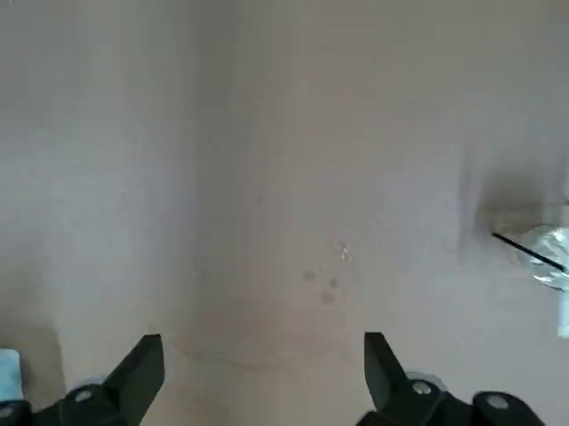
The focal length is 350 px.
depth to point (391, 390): 159mm
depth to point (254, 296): 511mm
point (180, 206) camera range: 481mm
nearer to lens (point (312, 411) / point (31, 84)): Point (31, 84)
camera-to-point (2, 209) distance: 500mm
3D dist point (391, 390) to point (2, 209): 583mm
